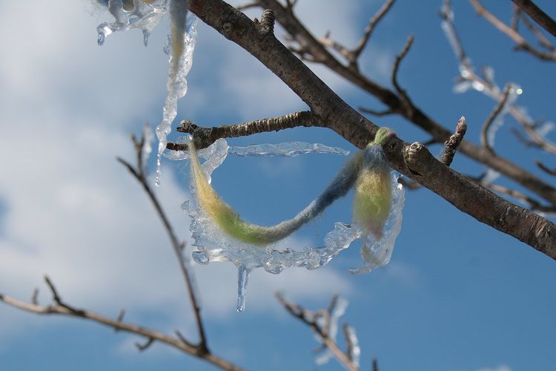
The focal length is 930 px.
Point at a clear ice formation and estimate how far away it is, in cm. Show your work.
Location: (270, 254)
Endpoints: (181, 208), (393, 241)
Apparent size = sqrt((393 - 181)^2 + (241 - 208)^2) = 215 px
Real size ≈ 11.4 cm
Depth = focal length * real size / apparent size = 930 * 11.4 / 215 = 49.3 cm
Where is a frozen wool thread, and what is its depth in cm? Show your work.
Location: (351, 175)
Endpoints: (207, 214), (389, 184)
Apparent size = sqrt((389 - 207)^2 + (214 - 184)^2) = 184 px
Real size ≈ 9.7 cm
Depth = focal length * real size / apparent size = 930 * 9.7 / 184 = 49.0 cm
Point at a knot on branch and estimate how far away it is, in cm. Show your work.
Location: (416, 156)
Endpoints: (413, 173), (417, 142)
Apparent size = sqrt((417 - 413)^2 + (173 - 142)^2) = 31 px
Real size ≈ 1.6 cm
Depth = focal length * real size / apparent size = 930 * 1.6 / 31 = 48.0 cm
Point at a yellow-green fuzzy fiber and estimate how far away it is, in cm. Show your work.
Location: (373, 199)
Endpoints: (374, 168), (376, 239)
Apparent size = sqrt((376 - 374)^2 + (239 - 168)^2) = 71 px
Real size ≈ 3.7 cm
Depth = focal length * real size / apparent size = 930 * 3.7 / 71 = 48.5 cm
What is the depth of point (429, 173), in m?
0.471
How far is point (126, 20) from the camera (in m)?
0.482
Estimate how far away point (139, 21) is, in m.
0.484
